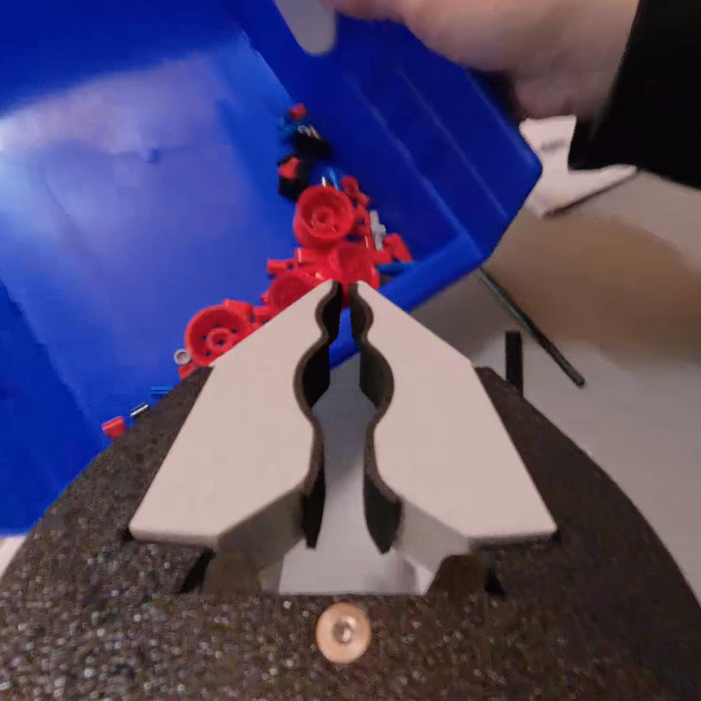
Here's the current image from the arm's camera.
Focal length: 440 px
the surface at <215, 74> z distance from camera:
25.4 cm
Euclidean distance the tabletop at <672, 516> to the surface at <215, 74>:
32.3 cm
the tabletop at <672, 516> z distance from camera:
18.4 cm
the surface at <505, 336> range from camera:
24.1 cm
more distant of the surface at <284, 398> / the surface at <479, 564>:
the surface at <284, 398>
